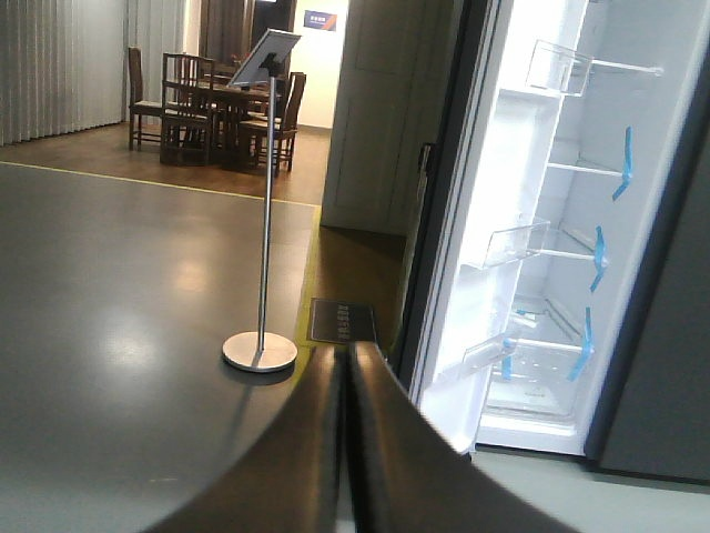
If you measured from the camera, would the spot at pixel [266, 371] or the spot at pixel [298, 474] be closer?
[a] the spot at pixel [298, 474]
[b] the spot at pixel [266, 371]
[a]
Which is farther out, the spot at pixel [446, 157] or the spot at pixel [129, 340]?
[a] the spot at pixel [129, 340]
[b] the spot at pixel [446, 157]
[a]
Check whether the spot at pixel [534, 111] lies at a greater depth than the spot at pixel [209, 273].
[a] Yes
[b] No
[b]
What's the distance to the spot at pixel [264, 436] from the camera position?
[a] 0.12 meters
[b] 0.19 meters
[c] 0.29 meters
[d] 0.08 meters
[d]
